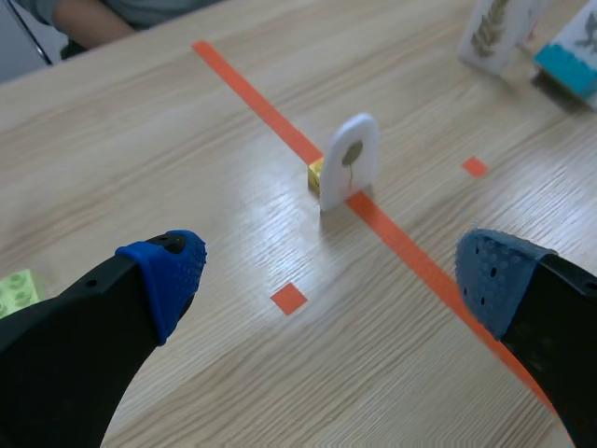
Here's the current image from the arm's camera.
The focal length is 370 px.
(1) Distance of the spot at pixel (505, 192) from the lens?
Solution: 33.1 centimetres
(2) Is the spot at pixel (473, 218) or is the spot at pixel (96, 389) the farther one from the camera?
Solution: the spot at pixel (473, 218)
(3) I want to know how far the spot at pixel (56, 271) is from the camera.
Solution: 28.8 centimetres
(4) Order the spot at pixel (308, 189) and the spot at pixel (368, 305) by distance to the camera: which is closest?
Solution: the spot at pixel (368, 305)
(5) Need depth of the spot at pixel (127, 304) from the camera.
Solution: 8.6 centimetres
